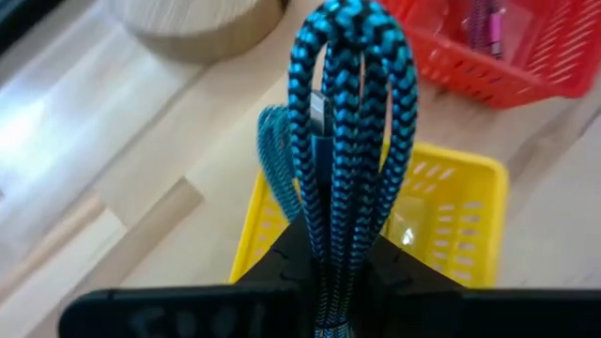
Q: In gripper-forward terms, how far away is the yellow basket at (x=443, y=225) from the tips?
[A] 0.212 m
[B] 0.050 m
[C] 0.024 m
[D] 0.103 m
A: [B] 0.050 m
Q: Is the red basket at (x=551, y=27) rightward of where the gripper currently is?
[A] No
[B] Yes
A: [B] Yes
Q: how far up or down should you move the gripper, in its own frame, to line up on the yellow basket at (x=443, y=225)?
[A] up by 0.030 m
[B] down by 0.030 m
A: [B] down by 0.030 m
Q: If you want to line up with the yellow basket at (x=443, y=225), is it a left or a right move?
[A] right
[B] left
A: [A] right
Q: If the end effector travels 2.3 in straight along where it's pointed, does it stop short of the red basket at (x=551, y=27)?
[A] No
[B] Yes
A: [B] Yes
